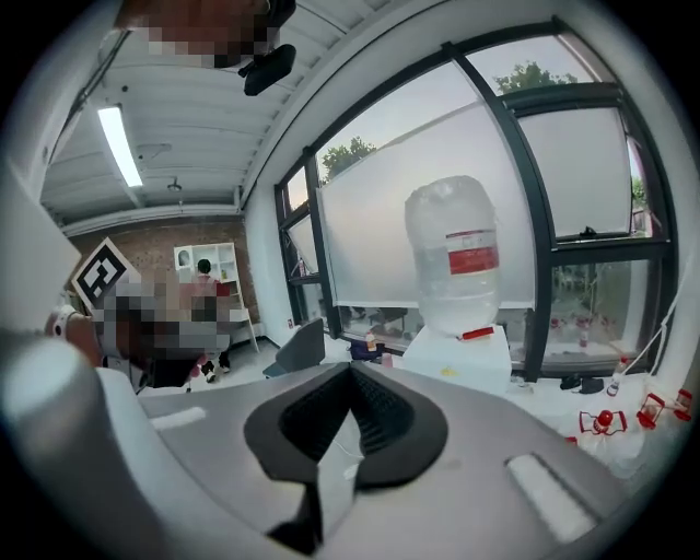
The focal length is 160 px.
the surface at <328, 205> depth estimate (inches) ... 62.6
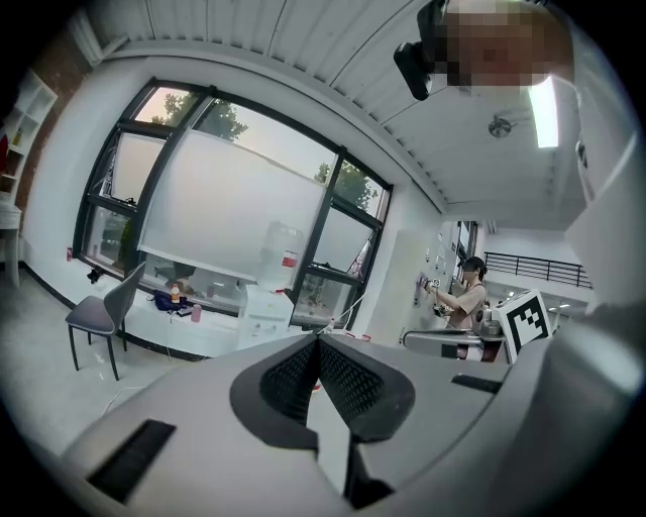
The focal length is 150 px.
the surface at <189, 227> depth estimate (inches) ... 44.5
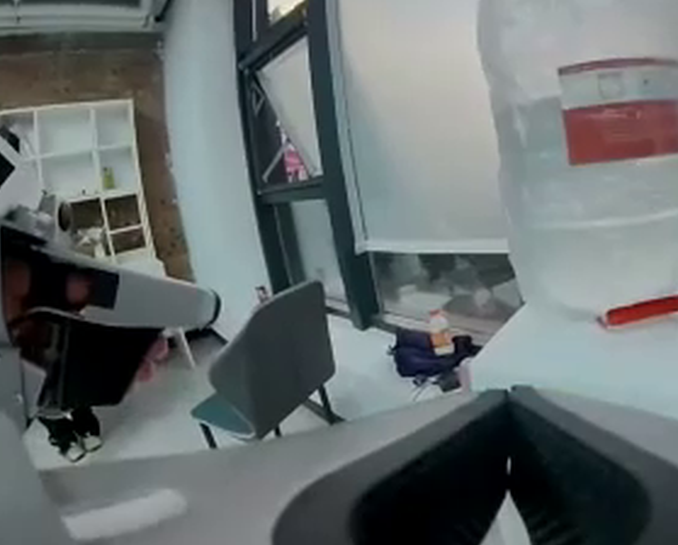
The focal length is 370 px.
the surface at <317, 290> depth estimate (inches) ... 46.8
